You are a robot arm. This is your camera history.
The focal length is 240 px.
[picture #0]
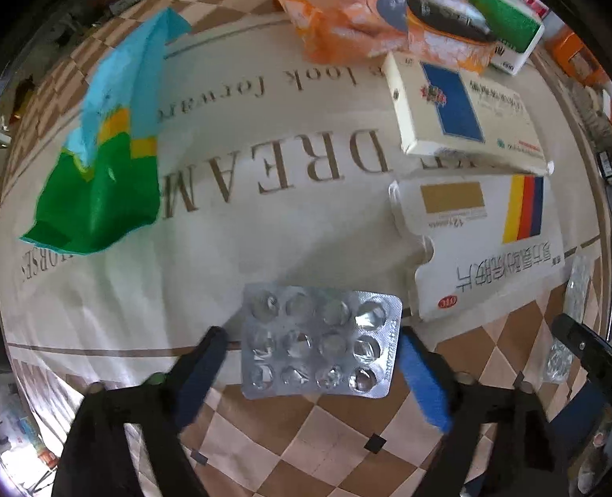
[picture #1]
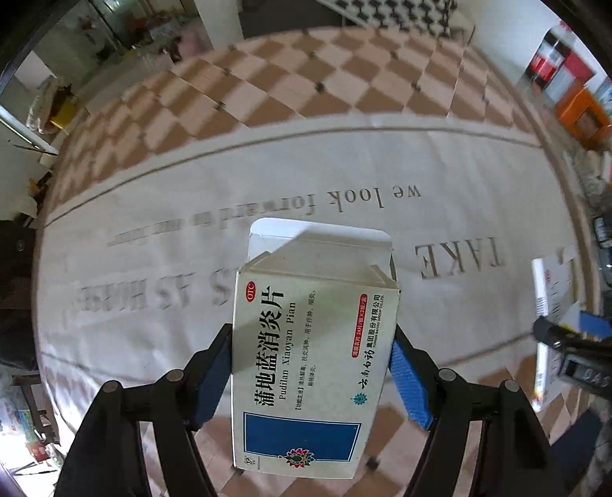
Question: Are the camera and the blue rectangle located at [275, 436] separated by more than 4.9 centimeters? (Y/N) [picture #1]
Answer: Y

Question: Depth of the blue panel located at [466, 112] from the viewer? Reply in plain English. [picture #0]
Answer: Depth: 9.8 centimeters.

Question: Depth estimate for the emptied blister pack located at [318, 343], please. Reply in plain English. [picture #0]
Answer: Somewhere near 8.8 centimeters.

